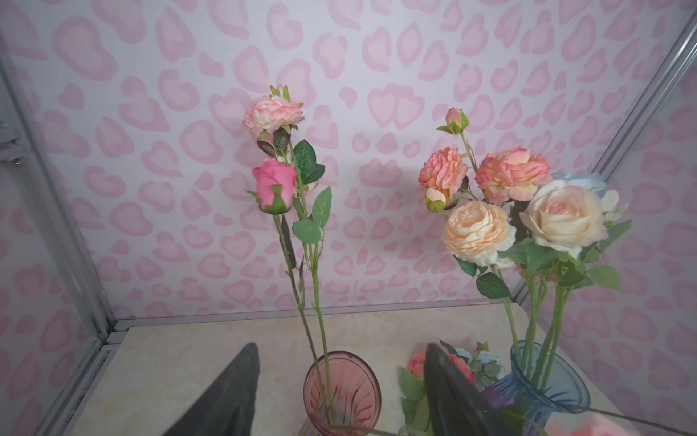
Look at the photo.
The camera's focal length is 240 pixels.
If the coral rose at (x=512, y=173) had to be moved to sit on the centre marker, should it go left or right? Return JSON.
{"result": "left"}
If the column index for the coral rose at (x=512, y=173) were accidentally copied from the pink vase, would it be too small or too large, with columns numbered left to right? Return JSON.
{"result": "too small"}
